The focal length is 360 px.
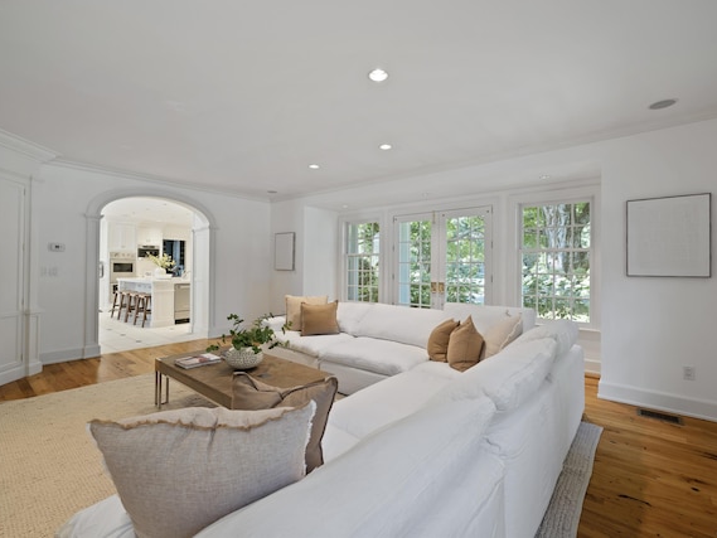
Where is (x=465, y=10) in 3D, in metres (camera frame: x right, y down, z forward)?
(0.54, -1.31, 1.79)

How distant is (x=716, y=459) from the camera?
2.29 meters

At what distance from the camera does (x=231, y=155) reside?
13.6 feet

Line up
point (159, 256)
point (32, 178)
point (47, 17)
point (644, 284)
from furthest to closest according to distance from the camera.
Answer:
point (159, 256)
point (32, 178)
point (644, 284)
point (47, 17)

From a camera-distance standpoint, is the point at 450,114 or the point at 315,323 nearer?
the point at 450,114

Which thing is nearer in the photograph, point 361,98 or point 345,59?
point 345,59

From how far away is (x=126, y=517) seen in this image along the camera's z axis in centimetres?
98

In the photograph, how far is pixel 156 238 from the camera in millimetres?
10420

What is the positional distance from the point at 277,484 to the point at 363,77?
2423 mm

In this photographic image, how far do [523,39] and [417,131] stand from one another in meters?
1.40

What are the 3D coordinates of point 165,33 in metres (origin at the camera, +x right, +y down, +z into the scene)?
(-1.08, -1.32, 2.03)

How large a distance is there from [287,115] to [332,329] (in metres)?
2.27

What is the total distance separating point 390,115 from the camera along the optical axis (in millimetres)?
3003

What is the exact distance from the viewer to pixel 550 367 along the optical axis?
5.83ft

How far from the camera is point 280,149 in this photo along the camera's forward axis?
392 cm

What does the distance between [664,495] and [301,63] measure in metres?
3.32

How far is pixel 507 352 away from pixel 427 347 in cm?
135

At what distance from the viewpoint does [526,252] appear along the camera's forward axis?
4.52 metres

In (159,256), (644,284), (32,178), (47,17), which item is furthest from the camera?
(159,256)

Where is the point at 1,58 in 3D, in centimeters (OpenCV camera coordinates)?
(-225, -133, 231)

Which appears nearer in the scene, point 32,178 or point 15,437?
point 15,437

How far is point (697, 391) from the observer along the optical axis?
2.92 metres

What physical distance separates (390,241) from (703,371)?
4017 millimetres
